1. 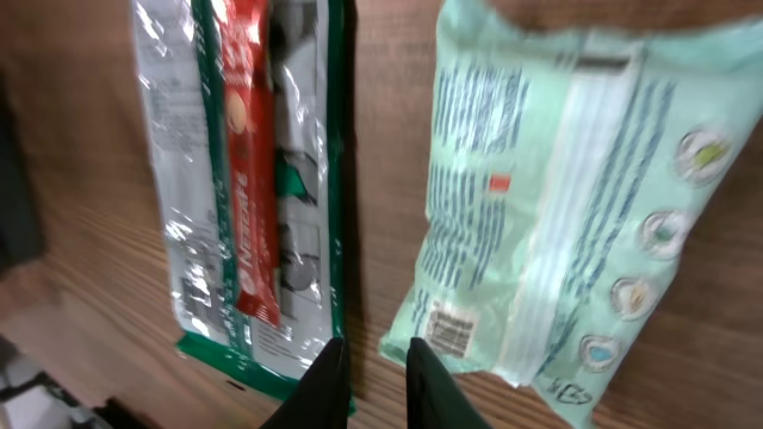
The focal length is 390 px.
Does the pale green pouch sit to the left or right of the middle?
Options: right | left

right

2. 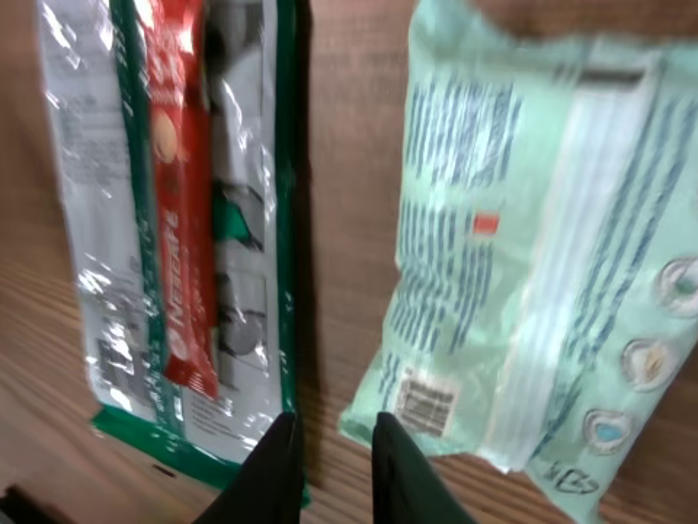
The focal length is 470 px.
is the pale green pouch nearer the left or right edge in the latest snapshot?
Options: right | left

right

